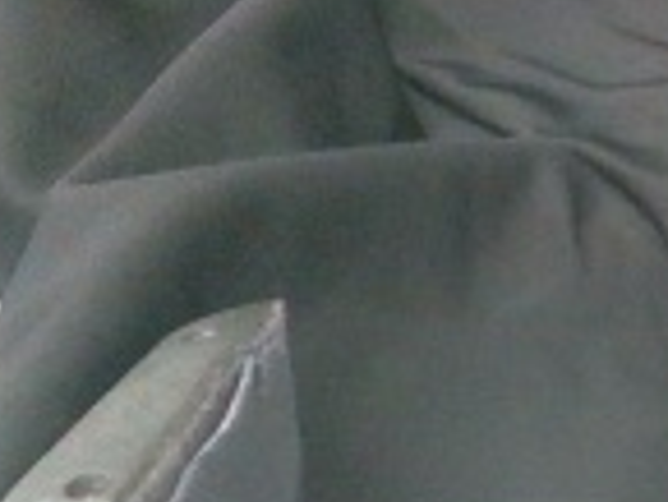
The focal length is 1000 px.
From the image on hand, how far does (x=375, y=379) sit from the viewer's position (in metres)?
0.152

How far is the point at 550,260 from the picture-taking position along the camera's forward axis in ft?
0.549

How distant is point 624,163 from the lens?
18.0 cm

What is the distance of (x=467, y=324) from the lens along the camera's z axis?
0.162 m

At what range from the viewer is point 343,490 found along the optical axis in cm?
13.9

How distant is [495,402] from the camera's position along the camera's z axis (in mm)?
156

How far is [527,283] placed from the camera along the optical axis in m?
0.165

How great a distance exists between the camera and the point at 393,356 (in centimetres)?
15.6
